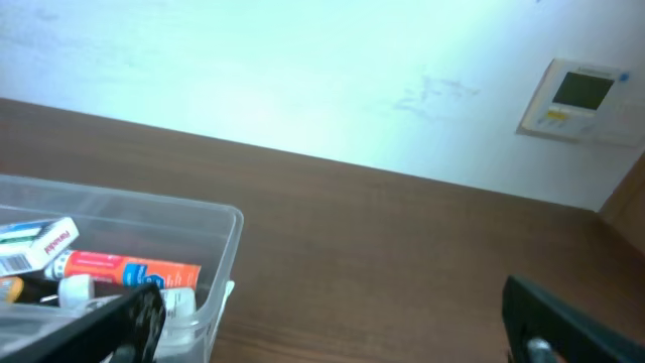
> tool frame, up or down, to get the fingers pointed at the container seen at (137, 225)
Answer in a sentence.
In the end effector's frame, the vertical direction toward the container seen at (137, 225) is down.
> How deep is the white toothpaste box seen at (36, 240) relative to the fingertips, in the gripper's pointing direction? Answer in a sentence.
The approach-axis offset between the TCP and the white toothpaste box seen at (36, 240) is 15.7 cm.
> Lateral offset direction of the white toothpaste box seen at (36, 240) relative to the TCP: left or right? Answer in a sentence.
In the photo, the white toothpaste box seen at (36, 240) is found to the left of the gripper.
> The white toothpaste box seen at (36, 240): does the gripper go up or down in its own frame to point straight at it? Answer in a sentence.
To aim directly at the white toothpaste box seen at (36, 240), the end effector must shift, in its own frame, down.
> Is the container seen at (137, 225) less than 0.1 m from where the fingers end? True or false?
false
